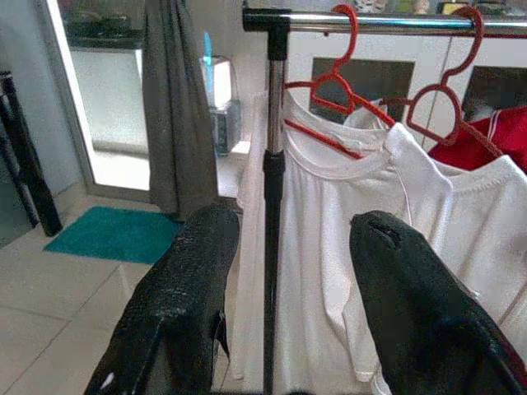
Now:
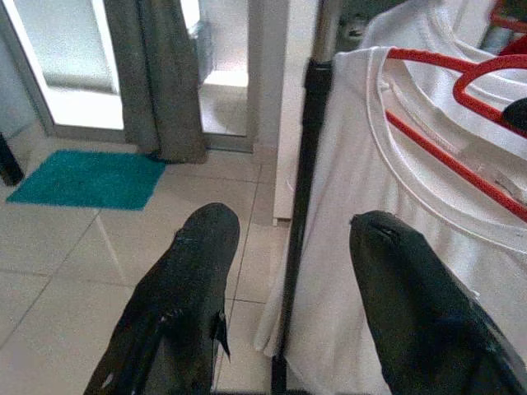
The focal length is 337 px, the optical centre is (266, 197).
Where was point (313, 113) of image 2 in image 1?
[272, 190]
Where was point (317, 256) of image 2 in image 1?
[289, 313]
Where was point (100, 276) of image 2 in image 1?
[111, 323]
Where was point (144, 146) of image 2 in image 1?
[165, 206]
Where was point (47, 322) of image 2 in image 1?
[57, 364]
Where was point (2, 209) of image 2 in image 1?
[38, 257]
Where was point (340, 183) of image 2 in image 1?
[300, 248]
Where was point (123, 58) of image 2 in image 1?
[155, 132]
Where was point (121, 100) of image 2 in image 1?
[150, 166]
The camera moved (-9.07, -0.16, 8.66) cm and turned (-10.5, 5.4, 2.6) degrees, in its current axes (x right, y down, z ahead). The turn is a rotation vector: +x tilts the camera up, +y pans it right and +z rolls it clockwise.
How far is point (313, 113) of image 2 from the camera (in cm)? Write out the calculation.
In image 1: (272, 190)
Lens distortion: small
With the camera's turn undone = (272, 190) rotated by (10.5, -5.4, -2.6) degrees = (238, 128)
Disparity in x = 238 - 313 = -75 px
Pixels from centre = 238 - 266 = -28 px
Depth = (focal length * move right - pixels from centre * move ahead) / disparity = (337 * (-9.07) - (-28) * 8.66) / (-75) = (-3056.59 - (-242.48)) / (-75) = -2814.11 / (-75) = 37.5 cm
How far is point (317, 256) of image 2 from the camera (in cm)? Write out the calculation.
In image 1: (289, 313)
Lens distortion: small
With the camera's turn undone = (289, 313) rotated by (10.5, -5.4, -2.6) degrees = (260, 247)
Disparity in x = 260 - 317 = -57 px
Pixels from centre = 260 - 266 = -6 px
Depth = (focal length * move right - pixels from centre * move ahead) / disparity = (337 * (-9.07) - (-6) * 8.66) / (-57) = (-3056.59 - (-51.96)) / (-57) = -3004.63 / (-57) = 52.7 cm
